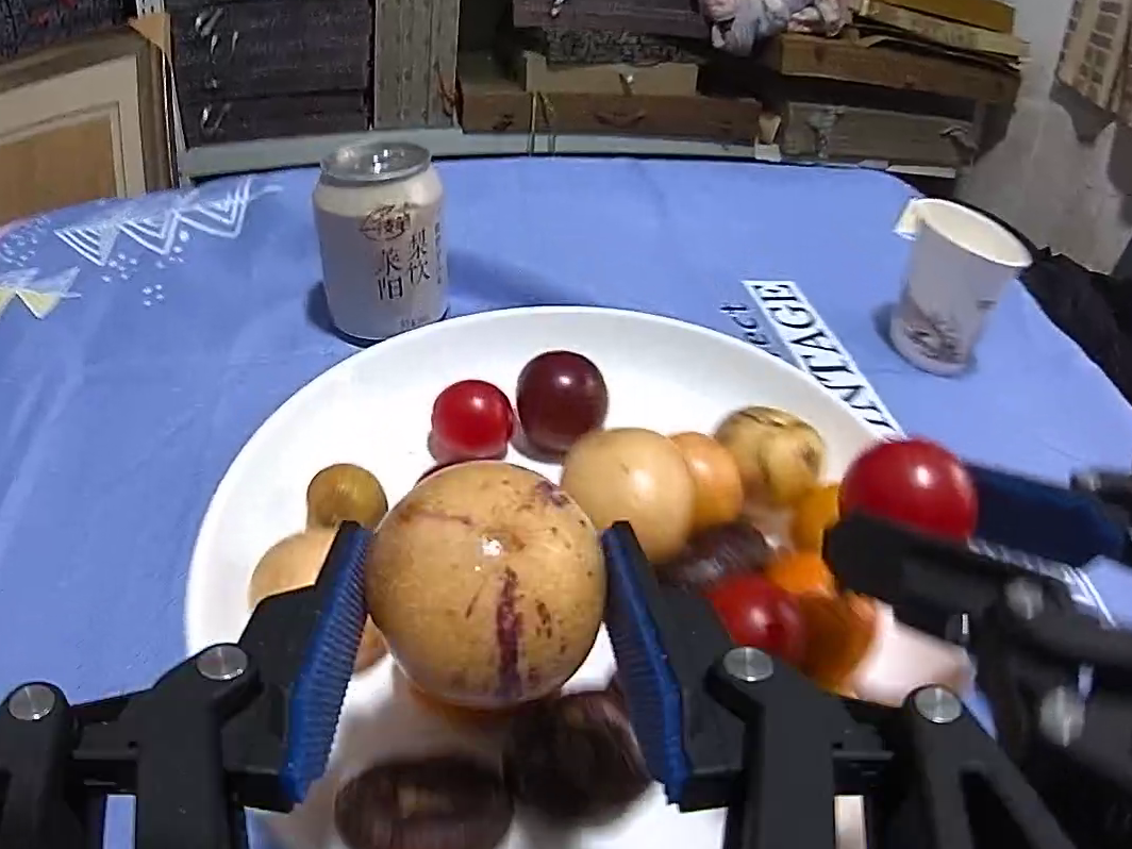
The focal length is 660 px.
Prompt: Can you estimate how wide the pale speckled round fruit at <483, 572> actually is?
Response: I'd estimate 4.1 cm.

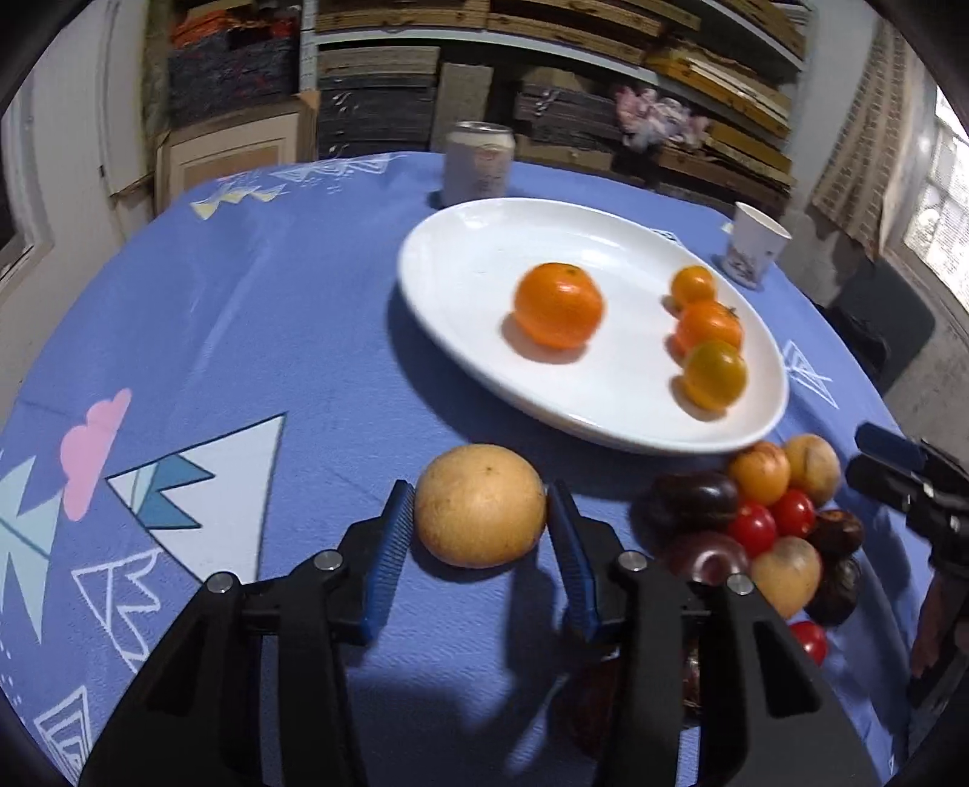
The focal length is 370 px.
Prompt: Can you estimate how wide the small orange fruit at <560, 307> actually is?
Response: I'd estimate 4.5 cm.

